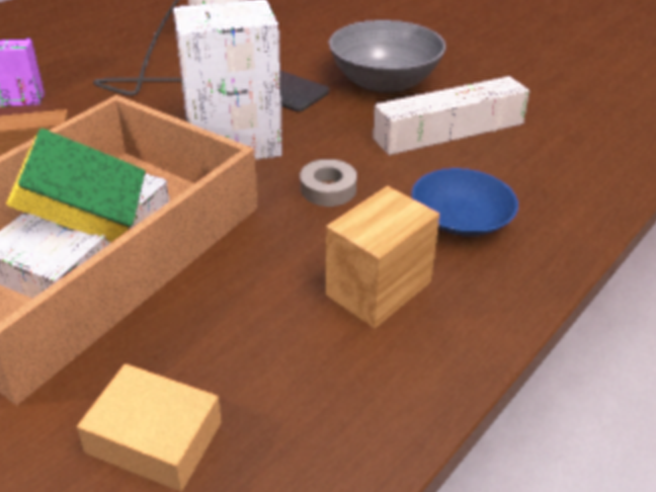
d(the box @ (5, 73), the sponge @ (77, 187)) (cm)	36.6
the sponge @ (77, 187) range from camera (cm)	61.1
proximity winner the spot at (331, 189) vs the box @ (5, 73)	spot at (331, 189)
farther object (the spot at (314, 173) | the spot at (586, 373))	spot at (586, 373)
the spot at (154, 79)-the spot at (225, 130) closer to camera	spot at (225, 130)
